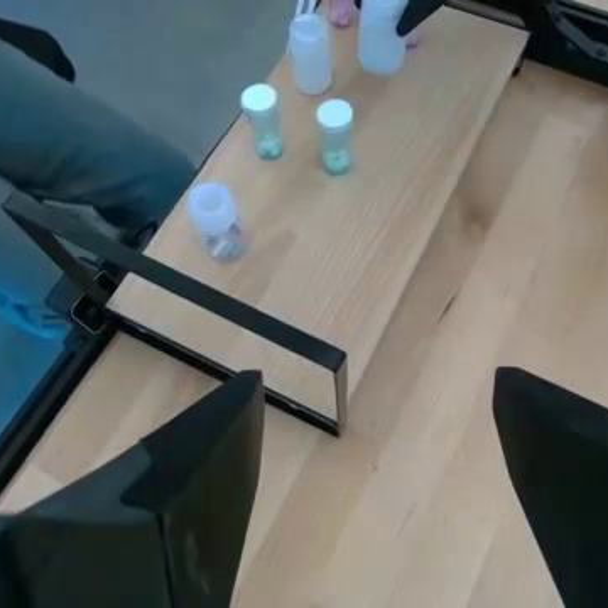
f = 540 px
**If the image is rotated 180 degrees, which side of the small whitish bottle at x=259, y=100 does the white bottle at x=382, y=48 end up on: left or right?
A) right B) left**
B

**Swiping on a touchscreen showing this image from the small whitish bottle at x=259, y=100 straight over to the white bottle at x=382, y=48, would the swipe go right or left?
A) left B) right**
B

